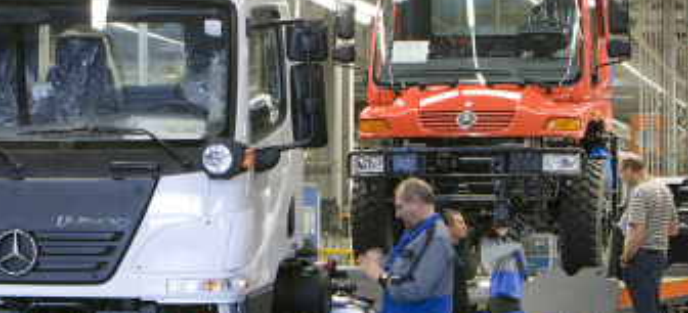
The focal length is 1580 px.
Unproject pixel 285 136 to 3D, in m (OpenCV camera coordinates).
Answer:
(-0.28, -0.10, 7.45)

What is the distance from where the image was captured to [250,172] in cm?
672

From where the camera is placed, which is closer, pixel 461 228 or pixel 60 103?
pixel 60 103

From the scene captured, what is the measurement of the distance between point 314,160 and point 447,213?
68.7 ft

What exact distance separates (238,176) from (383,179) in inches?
226

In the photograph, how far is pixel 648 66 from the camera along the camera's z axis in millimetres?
34006

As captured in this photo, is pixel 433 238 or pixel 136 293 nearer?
pixel 136 293

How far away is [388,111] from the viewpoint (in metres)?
12.2

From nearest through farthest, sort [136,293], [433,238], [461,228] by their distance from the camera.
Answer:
[136,293] → [433,238] → [461,228]

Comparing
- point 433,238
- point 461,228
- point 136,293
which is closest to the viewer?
point 136,293

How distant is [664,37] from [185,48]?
78.0ft

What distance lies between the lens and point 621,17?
12589 millimetres

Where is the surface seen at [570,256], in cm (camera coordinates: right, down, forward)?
(173, 77, 1225)

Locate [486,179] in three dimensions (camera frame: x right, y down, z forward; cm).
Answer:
(107, 17, 1205)

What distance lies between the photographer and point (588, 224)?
12211mm

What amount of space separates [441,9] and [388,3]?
435 millimetres

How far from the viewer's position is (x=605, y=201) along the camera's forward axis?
12.7m

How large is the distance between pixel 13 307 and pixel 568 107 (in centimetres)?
638

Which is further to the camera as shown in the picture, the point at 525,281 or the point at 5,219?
the point at 525,281

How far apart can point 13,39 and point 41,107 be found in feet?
1.21

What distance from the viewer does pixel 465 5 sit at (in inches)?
501

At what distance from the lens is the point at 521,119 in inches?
471

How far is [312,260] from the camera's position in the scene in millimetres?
7877
